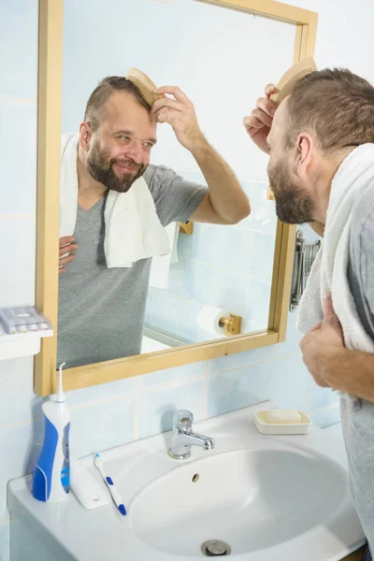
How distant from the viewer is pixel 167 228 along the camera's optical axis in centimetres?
133

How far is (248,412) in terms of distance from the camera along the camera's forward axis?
158 centimetres

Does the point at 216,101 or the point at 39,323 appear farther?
the point at 216,101

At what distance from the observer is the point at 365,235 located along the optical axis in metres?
0.94

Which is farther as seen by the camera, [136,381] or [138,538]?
[136,381]

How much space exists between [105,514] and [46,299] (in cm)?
42

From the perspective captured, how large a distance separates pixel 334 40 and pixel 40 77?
0.87 m

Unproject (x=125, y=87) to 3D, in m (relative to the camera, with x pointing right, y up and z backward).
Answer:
(-0.12, 0.38, -1.18)

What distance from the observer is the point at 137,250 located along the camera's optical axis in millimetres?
1280

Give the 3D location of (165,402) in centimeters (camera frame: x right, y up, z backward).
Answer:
(-5, -29, -142)

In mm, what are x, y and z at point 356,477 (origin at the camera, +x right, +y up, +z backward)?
(304, -353, -1072)

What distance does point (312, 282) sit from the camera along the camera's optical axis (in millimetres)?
1222

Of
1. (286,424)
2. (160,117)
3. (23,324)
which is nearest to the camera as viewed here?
(23,324)

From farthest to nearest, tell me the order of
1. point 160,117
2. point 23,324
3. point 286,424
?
point 286,424 → point 160,117 → point 23,324

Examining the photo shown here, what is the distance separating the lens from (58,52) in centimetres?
104

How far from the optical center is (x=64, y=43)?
3.52 ft

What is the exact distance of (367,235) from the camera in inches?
36.8

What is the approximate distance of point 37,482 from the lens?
1.14 meters

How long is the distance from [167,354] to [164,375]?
7 centimetres

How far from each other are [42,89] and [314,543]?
95 cm

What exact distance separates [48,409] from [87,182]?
44cm

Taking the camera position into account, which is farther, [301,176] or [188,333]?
[188,333]

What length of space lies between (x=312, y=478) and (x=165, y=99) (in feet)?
3.01
